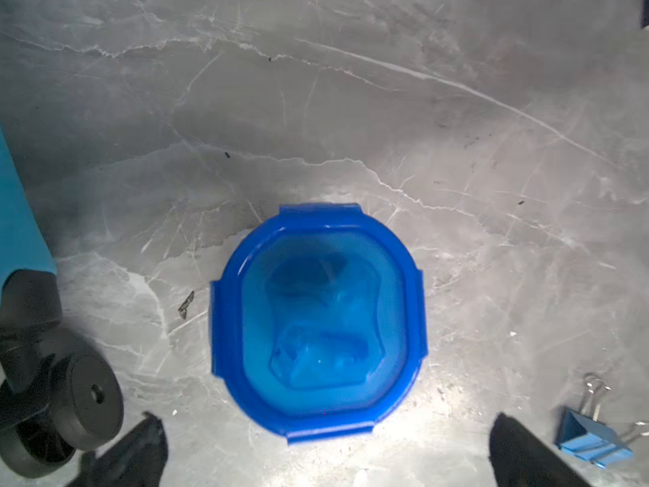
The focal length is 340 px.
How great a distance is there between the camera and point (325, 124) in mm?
291

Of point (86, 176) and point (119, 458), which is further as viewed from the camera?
point (86, 176)

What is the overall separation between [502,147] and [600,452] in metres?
0.269

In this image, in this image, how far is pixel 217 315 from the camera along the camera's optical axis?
12.5 centimetres

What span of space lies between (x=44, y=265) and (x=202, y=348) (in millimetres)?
111

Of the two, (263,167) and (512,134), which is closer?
(263,167)

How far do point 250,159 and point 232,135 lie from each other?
0.92 inches

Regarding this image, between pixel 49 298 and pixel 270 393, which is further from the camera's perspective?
pixel 49 298

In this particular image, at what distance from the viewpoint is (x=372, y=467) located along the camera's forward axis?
0.895 feet

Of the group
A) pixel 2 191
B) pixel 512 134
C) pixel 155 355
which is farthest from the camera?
pixel 512 134

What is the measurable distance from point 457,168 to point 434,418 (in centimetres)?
20.8

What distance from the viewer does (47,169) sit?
25.3cm

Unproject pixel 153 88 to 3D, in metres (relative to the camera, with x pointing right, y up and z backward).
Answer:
(-0.135, 0.115, -0.271)

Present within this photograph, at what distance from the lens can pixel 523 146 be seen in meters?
0.322

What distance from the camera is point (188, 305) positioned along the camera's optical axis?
26.1 centimetres

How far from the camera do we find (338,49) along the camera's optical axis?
0.981 ft

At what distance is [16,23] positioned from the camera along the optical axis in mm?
259

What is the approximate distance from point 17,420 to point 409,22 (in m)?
0.394

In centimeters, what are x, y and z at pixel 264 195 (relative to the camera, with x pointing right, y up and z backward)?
(-4.9, 3.7, -27.8)

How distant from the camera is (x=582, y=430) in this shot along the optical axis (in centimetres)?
28.3

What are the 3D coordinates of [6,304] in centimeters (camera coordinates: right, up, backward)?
(-16.4, -2.9, -17.7)

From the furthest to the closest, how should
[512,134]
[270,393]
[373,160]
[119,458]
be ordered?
[512,134] → [373,160] → [270,393] → [119,458]

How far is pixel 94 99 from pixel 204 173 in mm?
95
